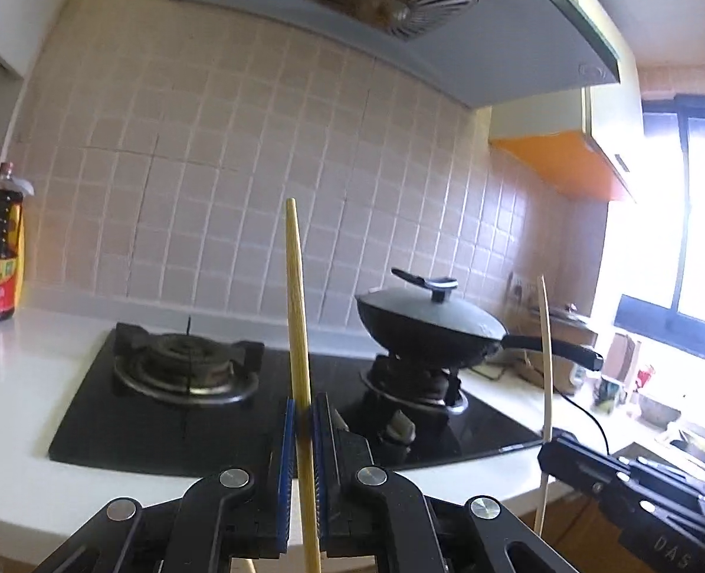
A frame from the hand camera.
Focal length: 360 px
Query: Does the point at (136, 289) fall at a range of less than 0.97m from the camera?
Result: yes
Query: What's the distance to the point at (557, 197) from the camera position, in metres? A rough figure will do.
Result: It's 1.23m away.
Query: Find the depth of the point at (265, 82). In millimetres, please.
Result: The depth is 716mm.
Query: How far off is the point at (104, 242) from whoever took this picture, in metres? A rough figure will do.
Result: About 0.62m.
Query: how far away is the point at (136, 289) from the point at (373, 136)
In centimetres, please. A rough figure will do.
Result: I get 66cm.
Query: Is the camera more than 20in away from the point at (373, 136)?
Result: yes
